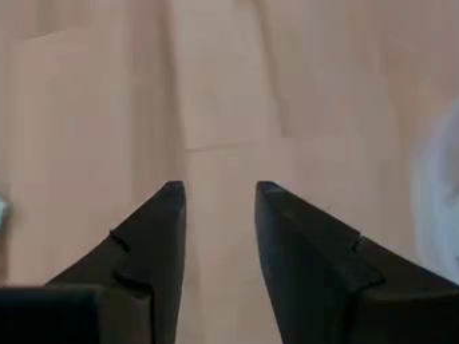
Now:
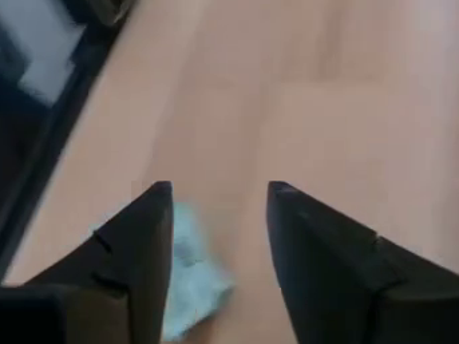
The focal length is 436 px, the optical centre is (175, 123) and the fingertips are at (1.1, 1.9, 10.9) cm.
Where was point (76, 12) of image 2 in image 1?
out of view
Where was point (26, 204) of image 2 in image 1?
out of view
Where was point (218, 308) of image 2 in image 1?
[2, 224]
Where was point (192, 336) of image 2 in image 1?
out of view
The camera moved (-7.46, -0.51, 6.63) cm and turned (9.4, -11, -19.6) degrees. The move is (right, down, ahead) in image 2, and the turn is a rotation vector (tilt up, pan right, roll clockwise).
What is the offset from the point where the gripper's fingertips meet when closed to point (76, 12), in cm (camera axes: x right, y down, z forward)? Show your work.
Same point in image 1: out of view, so can't triangulate
Depth ≈ 22.3 cm
Right of the camera = (x − centre x) × depth ÷ focal length = (76 − 175) × 22.3 ÷ 436 = -5.1 cm
Down from the camera = (y − centre y) × depth ÷ focal length = (12 − 123) × 22.3 ÷ 436 = -5.7 cm
From the fingertips = (right, down, depth) − fingertips = (-5.1, -5.7, 22.3) − (1.1, 1.9, 10.9) = (-6.2, -7.6, 11.4) cm
Would closing now pinch that exact spot? no
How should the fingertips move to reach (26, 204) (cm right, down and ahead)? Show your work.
Same point in image 1: out of view, so can't triangulate
Depth ≈ 19.6 cm
Right of the camera = (x − centre x) × depth ÷ focal length = (26 − 175) × 19.6 ÷ 436 = -6.7 cm
Down from the camera = (y − centre y) × depth ÷ focal length = (204 − 123) × 19.6 ÷ 436 = 3.6 cm
From the fingertips = (right, down, depth) − fingertips = (-6.7, 3.6, 19.6) − (1.1, 1.9, 10.9) = (-7.8, 1.7, 8.7) cm
Would closing now pinch that exact spot? no
